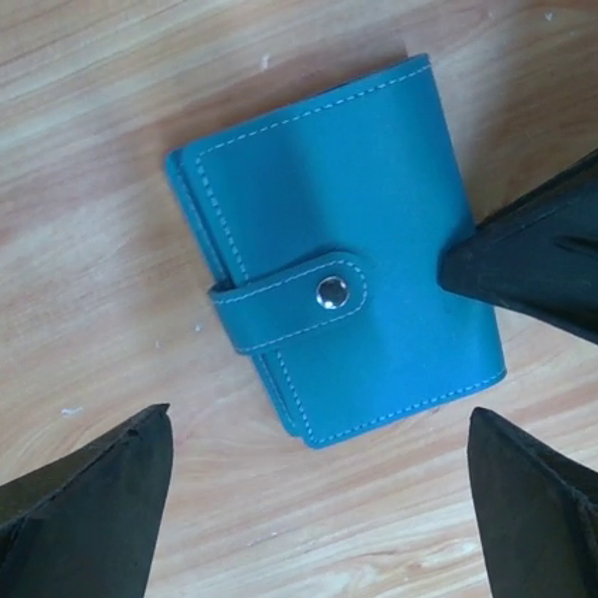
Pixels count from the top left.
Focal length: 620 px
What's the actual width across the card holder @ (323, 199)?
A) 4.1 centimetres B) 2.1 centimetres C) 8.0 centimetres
C
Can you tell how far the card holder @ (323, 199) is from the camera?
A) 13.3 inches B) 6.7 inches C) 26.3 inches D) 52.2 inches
B
